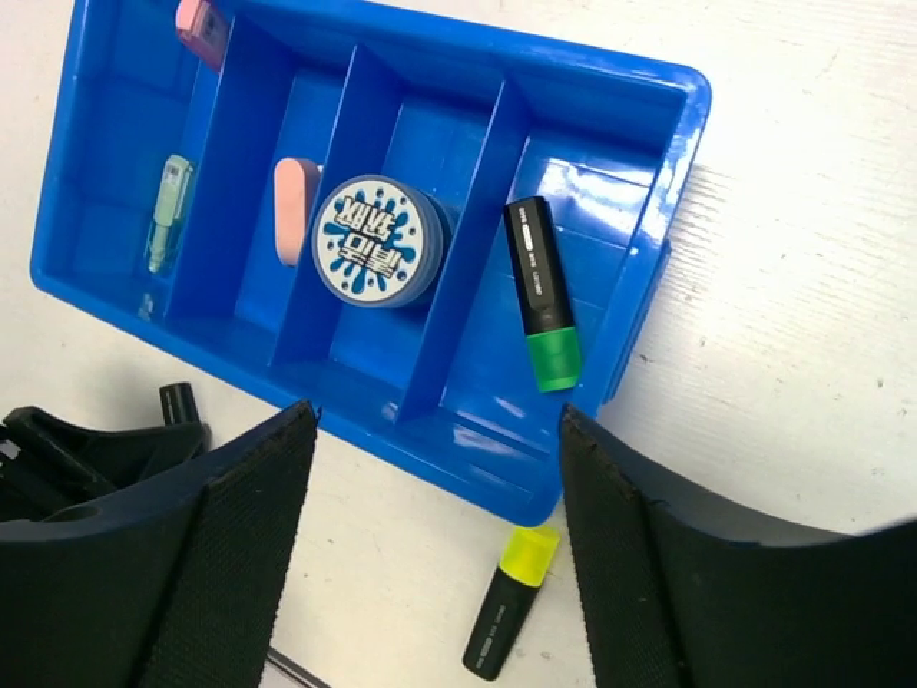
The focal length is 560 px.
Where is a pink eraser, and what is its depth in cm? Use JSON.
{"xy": [294, 172], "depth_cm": 31.7}
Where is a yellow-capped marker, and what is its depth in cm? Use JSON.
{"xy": [523, 566], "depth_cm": 31.9}
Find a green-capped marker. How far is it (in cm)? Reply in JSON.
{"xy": [549, 323], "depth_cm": 29.9}
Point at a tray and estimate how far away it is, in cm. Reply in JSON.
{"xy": [546, 111], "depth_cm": 29.0}
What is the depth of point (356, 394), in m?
0.314
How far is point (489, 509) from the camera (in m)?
0.252
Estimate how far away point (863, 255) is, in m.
0.265
